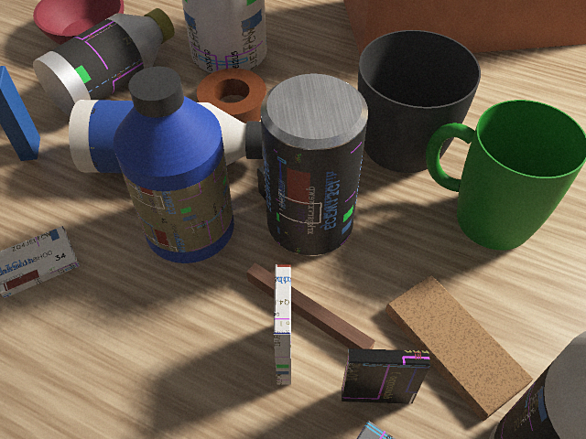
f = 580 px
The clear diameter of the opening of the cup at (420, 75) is 8.8 cm.
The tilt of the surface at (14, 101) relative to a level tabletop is 90°.
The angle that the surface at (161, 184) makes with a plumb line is 0°.
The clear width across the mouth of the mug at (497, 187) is 6.9 cm.
